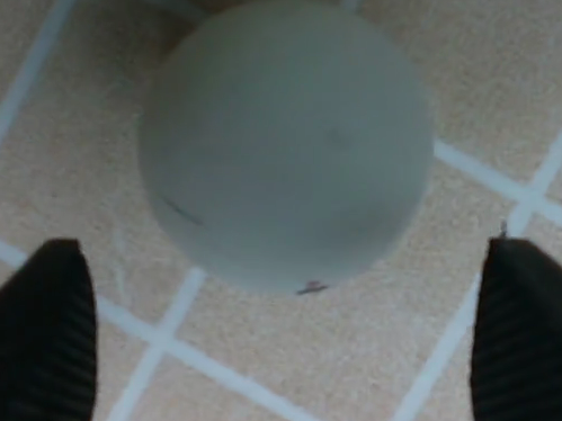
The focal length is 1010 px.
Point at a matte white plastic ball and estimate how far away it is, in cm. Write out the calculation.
Location: (286, 133)
Edges: (139, 145), (431, 145)
Size in pixels = 431 − 139 = 292 px
Real size ≈ 3.8 cm
Depth = focal length × real size / size in pixels = 1010 × 3.8 / 292 = 13.1 cm
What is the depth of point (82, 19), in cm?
16.1
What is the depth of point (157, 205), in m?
0.130
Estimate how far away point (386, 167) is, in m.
0.129
